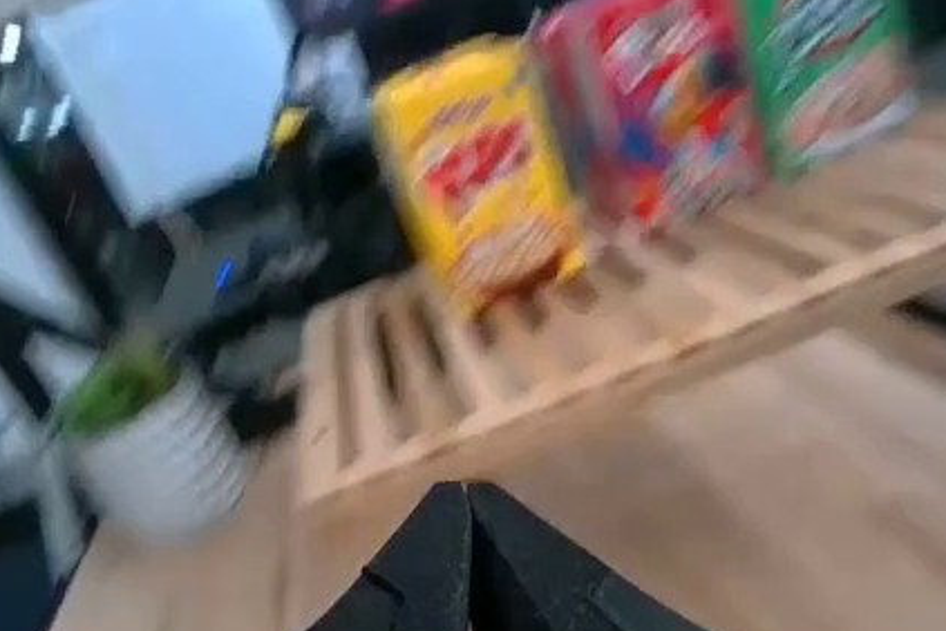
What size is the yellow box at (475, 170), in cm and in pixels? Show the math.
Real size ≈ 12.5 cm
Opposite edges: (434, 60), (520, 288)
Size in pixels = √((520 − 434)² + (288 − 60)²) = 244 px
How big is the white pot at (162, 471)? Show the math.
Real size ≈ 13.7 cm
Opposite edges: (99, 510), (230, 427)
Size in pixels = √((230 − 99)² + (510 − 427)²) = 155 px
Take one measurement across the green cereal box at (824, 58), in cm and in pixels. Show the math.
Real size ≈ 8.1 cm
Opposite edges: (754, 79), (904, 35)
Size in pixels = √((904 − 754)² + (79 − 35)²) = 156 px
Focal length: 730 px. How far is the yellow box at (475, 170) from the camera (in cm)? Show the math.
Depth = focal length × real size ÷ size in pixels = 730 × 12.5 ÷ 244 = 37.4 cm
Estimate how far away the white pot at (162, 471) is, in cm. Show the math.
Depth = focal length × real size ÷ size in pixels = 730 × 13.7 ÷ 155 = 64.5 cm
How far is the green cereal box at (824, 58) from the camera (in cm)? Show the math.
Depth = focal length × real size ÷ size in pixels = 730 × 8.1 ÷ 156 = 37.9 cm
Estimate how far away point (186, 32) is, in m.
2.12
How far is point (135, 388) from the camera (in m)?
0.64
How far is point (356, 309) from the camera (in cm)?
49.5
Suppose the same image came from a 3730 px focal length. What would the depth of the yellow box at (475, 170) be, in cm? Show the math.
Depth = focal length × real size ÷ size in pixels = 3730 × 12.5 ÷ 244 = 191.1 cm
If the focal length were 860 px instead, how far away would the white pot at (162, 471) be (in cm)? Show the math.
Depth = focal length × real size ÷ size in pixels = 860 × 13.7 ÷ 155 = 76.0 cm
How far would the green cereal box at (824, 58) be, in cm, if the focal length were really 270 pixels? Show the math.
Depth = focal length × real size ÷ size in pixels = 270 × 8.1 ÷ 156 = 14.0 cm
